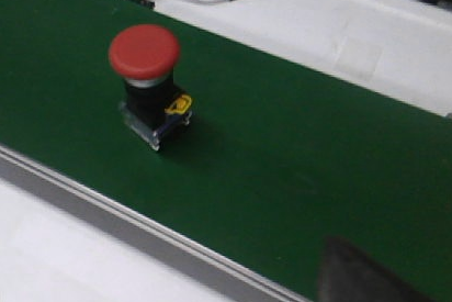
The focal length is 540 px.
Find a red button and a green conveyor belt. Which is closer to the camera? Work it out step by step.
Red button: at (145, 52), depth: about 29.0 cm
Green conveyor belt: at (293, 156), depth: about 33.2 cm
Compare the depths: 29.0 < 33.2
Closer to the camera: red button
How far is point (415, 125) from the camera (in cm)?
33.7
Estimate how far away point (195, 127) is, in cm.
34.5
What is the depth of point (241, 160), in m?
0.332
